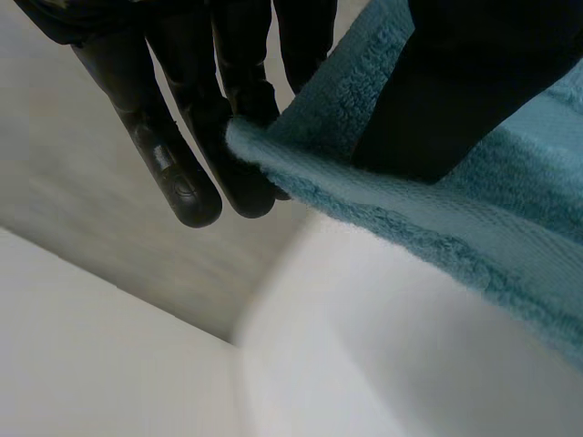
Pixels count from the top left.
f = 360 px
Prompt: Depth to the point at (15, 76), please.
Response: 46.9 cm

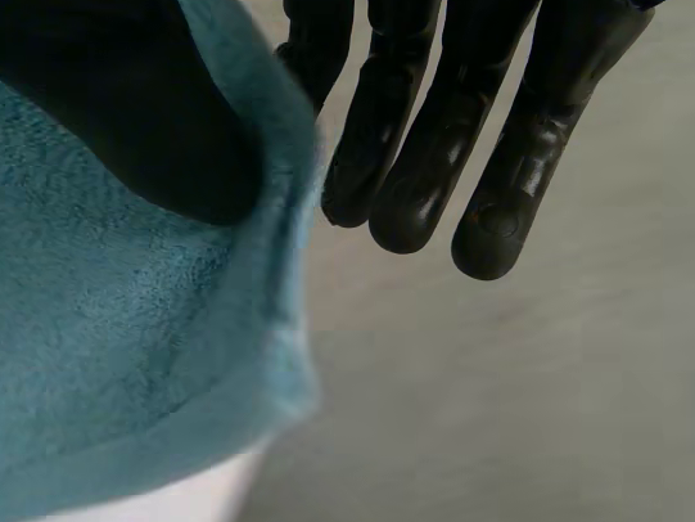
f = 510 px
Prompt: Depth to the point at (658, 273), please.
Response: 59.2 cm

